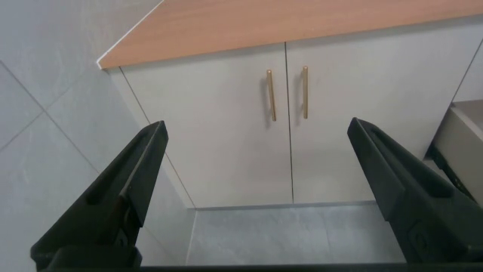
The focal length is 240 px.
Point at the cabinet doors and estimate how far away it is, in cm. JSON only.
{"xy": [303, 129], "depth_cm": 69.7}
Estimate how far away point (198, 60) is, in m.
0.559
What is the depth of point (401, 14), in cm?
54.1
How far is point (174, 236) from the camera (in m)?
0.890
